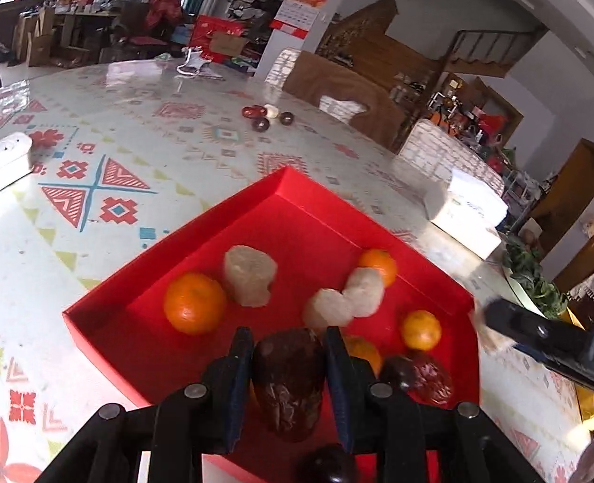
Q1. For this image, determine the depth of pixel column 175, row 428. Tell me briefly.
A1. The depth of pixel column 175, row 428 is 5.8 centimetres.

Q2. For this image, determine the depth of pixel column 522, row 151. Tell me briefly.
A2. The depth of pixel column 522, row 151 is 359.8 centimetres.

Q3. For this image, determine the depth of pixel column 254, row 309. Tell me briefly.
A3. The depth of pixel column 254, row 309 is 18.2 centimetres.

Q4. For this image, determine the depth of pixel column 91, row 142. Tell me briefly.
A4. The depth of pixel column 91, row 142 is 23.9 centimetres.

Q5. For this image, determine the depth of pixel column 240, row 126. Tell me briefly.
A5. The depth of pixel column 240, row 126 is 40.5 centimetres.

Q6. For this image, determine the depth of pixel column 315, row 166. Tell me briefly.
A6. The depth of pixel column 315, row 166 is 40.4 centimetres.

